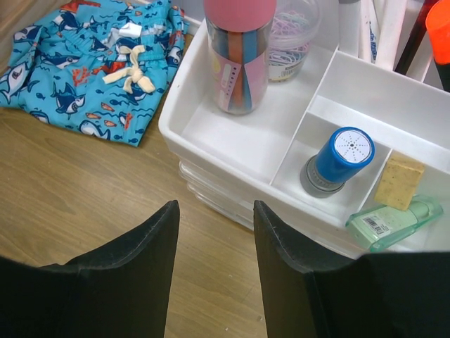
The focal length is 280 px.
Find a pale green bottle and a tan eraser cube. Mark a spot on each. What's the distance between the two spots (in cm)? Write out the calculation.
Pale green bottle: at (394, 218), depth ≈ 18.2 cm
Tan eraser cube: at (399, 182), depth ≈ 18.3 cm
Offset across the image ≈ 2.5 cm
Depth offset = 18.3 − 18.2 = 0.1 cm
Distance = √(offset across the image² + depth offset²) = √(2.5² + 0.1²) = 2.5 cm
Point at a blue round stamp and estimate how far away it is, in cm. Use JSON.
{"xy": [337, 158], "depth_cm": 16.4}
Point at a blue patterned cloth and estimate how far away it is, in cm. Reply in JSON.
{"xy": [84, 63], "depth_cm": 48.4}
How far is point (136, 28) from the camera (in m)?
0.496
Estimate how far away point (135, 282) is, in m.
0.079
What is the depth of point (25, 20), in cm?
51.9
